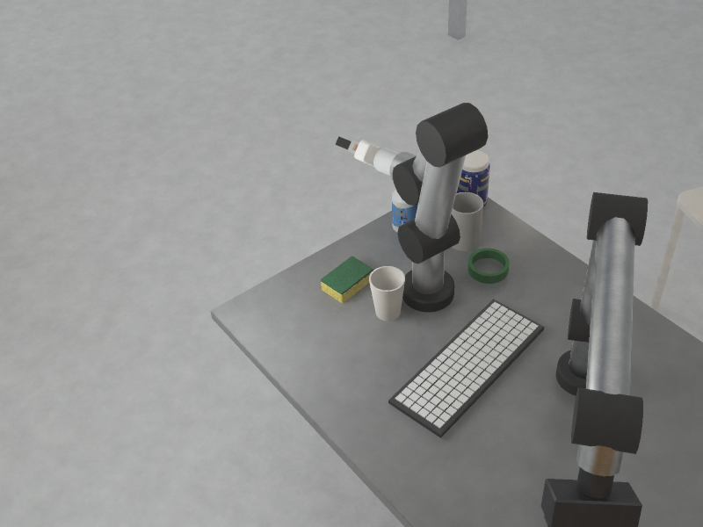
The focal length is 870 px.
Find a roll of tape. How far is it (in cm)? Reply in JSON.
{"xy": [488, 276], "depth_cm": 194.5}
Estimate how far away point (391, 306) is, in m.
1.853
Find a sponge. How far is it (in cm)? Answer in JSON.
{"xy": [346, 279], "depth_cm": 194.3}
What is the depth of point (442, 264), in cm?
185.8
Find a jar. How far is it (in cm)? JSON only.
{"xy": [475, 175], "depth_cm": 206.4}
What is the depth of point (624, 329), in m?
1.269
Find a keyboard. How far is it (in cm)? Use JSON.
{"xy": [466, 367], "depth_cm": 176.9}
